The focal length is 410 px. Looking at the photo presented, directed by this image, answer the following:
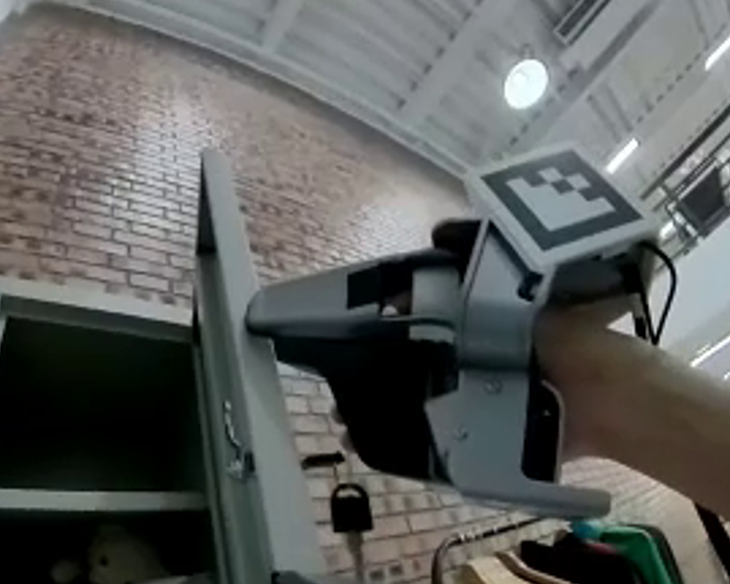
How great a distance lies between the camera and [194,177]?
1.575m

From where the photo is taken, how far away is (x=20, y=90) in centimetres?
131.4

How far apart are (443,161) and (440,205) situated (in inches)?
67.97

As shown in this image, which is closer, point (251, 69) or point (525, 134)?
point (251, 69)

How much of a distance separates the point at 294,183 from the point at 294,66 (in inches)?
91.81

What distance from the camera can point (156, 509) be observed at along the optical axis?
0.335m

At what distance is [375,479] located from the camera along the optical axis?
1.065 metres

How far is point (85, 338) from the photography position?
0.414m

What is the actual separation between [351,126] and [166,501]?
12.732 ft

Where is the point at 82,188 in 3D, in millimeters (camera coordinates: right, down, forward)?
(-880, -380, 1136)

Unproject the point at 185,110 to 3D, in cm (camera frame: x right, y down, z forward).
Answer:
(-88.9, -100.8, 202.4)

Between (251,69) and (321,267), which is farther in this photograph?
(251,69)

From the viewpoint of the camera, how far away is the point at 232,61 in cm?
334.5

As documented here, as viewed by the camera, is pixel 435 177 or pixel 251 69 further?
pixel 435 177

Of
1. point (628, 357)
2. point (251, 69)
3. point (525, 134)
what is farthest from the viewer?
point (525, 134)

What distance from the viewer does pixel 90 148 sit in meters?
1.314

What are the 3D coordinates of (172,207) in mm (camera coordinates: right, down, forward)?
(-657, -321, 1351)

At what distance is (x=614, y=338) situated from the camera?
185 mm

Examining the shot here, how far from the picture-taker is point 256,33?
3593 mm

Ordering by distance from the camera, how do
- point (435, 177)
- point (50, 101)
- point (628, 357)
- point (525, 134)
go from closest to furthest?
point (628, 357) < point (50, 101) < point (435, 177) < point (525, 134)

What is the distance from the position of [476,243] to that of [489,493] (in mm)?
97

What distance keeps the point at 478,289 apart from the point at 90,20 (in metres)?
3.604

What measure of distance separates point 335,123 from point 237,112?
1281mm
